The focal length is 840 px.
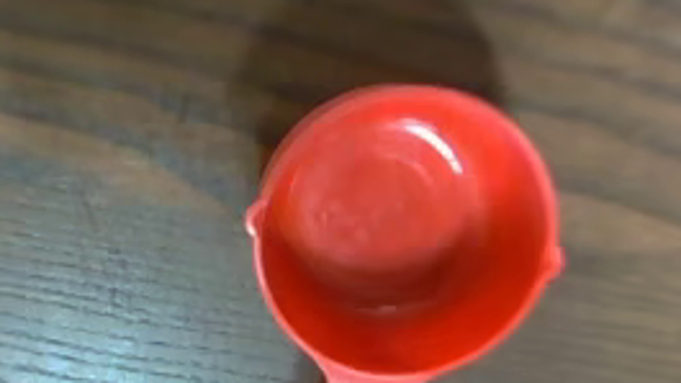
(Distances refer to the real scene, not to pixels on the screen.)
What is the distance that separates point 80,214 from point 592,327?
0.437ft

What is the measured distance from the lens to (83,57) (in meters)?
0.20

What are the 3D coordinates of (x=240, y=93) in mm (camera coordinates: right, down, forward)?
(-25, -24, 205)

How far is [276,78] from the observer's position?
0.21m

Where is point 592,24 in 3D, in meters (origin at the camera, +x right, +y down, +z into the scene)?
(0.060, -0.041, 0.219)

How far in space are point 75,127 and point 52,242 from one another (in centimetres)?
2.9

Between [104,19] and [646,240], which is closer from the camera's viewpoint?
[104,19]

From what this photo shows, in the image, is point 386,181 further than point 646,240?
No

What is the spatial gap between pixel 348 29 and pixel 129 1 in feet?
0.18

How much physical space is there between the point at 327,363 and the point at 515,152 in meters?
0.06

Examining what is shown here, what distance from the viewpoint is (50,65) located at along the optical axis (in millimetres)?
196

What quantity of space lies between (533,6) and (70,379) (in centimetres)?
14.8

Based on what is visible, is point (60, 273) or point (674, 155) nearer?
point (60, 273)

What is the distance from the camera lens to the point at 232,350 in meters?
0.21

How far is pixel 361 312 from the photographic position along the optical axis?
205 mm

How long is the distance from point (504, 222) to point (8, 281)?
120 millimetres

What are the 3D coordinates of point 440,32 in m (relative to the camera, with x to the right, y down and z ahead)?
(0.023, -0.039, 0.212)

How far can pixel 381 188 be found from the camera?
0.667 ft

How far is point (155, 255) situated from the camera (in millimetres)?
205

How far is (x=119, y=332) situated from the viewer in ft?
0.67

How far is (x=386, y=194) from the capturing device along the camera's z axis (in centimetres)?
20.4
